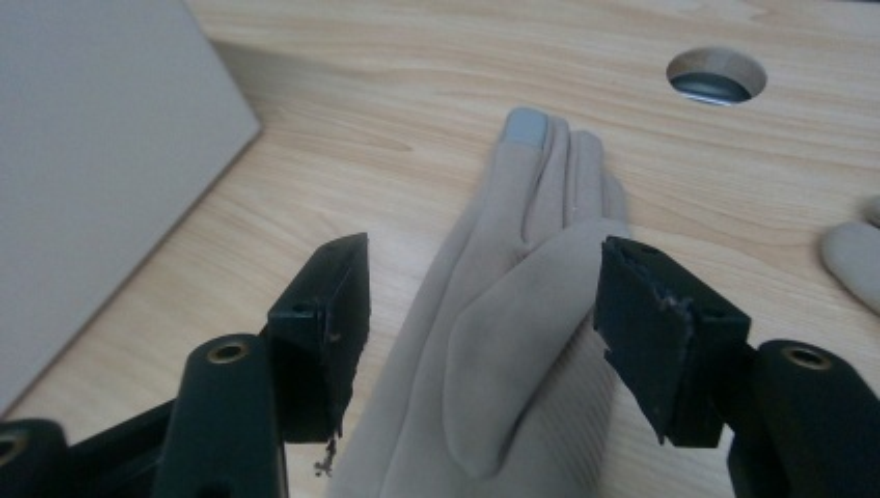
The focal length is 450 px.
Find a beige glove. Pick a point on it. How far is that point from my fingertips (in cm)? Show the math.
Where the fingertips would meet: at (474, 275), depth ≈ 11.2 cm
Beige glove: at (484, 420), depth ≈ 15.2 cm
Forward = object depth − fingertip depth = 15.2 − 11.2 = 4.0 cm
Right of the fingertips ≈ 0.6 cm
Down from the fingertips ≈ 5.1 cm
Straight-line distance = √(forward² + right² + down²) = √(4.0² + 0.6² + 5.1²) = 6.5 cm
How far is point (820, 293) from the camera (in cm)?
17.6
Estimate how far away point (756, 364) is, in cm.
6.3
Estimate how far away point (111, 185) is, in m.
0.206
